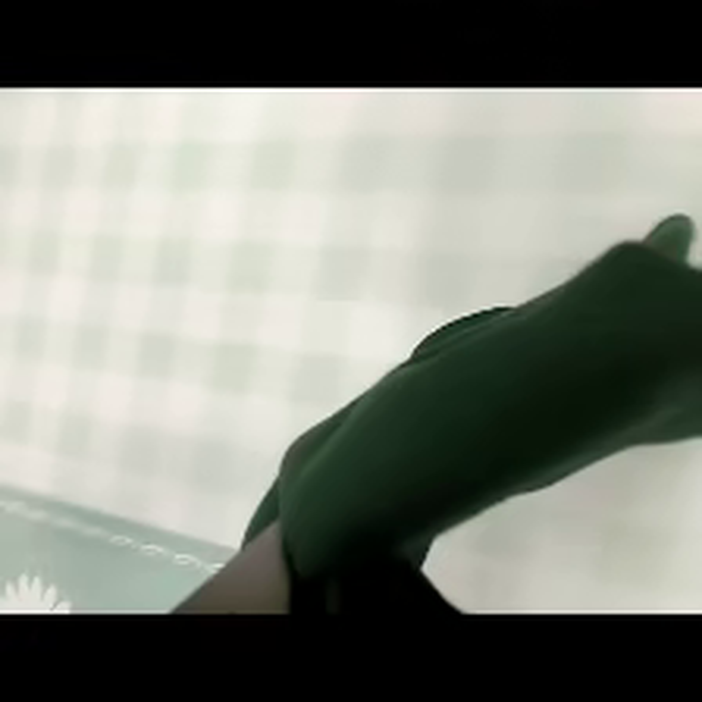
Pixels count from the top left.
### Would you say point (399, 296) sits under 80 cm away from the camera? Write 1 for yes and 0 for no.
1

### Point (32, 117) and point (371, 286): which one is nearer to the camera?
point (371, 286)

### Tell me which of point (255, 387) and point (54, 355) sits nearer to the lens.
point (255, 387)

